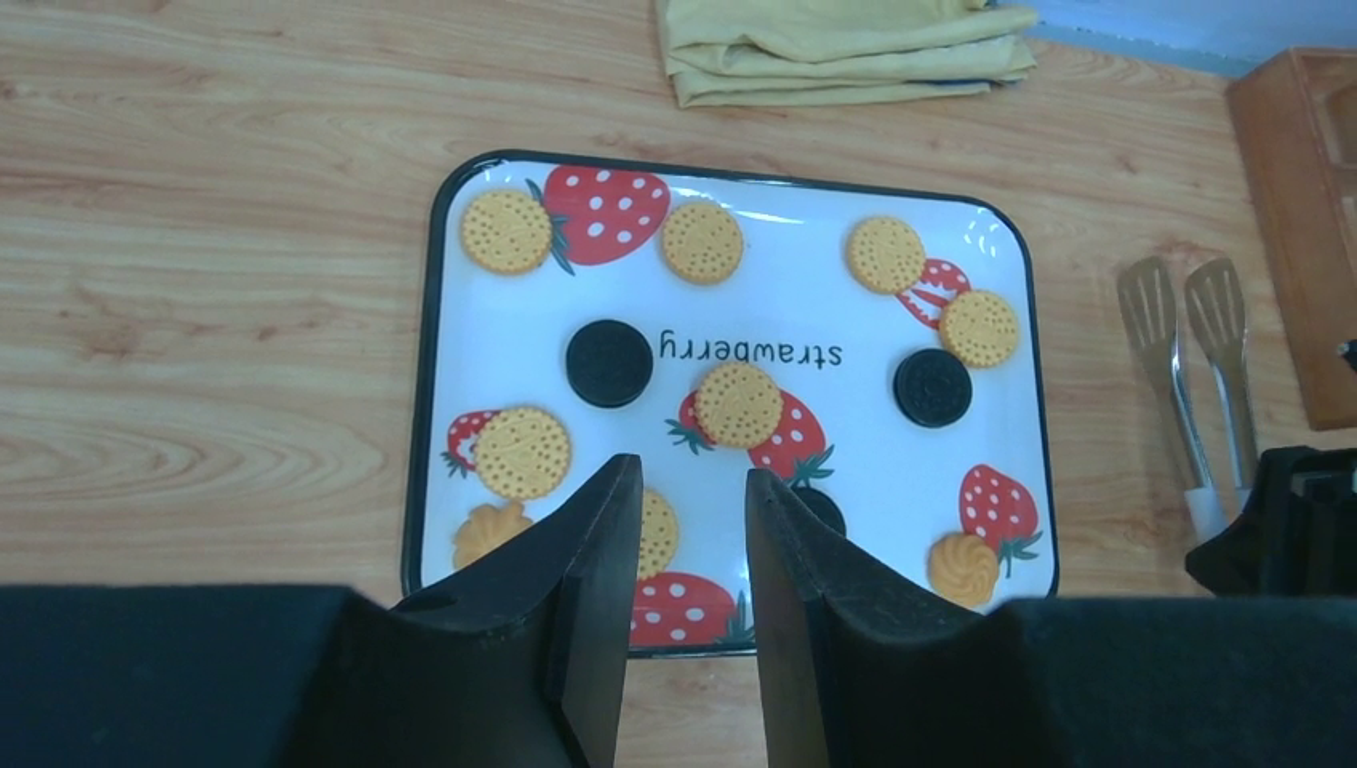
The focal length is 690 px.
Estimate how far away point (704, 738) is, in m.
0.353
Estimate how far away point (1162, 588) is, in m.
0.421
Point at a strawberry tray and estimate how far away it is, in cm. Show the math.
Position in the image: (901, 484)
Edge pixels: (418, 389), (1046, 442)
Span in pixels = sqrt((1046 - 418)**2 + (442 - 389)**2) = 630 px
Physical span ~ 36.0 cm
Distance from the camera = focal length * physical span / span in pixels = 690 * 36.0 / 630 = 39.4 cm
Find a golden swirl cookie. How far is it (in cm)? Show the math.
Position in the image: (964, 564)
Edge pixels: (929, 557), (996, 580)
Span in pixels = sqrt((996 - 929)**2 + (580 - 557)**2) = 71 px
Physical span ~ 4.0 cm
Distance from the camera = focal length * physical span / span in pixels = 690 * 4.0 / 71 = 38.9 cm
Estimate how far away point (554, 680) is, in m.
0.069
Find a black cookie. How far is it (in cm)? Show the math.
Position in the image: (610, 359)
Edge pixels: (610, 320), (610, 407)
Span in pixels = 407 - 320 = 87 px
Physical span ~ 4.7 cm
Distance from the camera = focal length * physical span / span in pixels = 690 * 4.7 / 87 = 37.3 cm
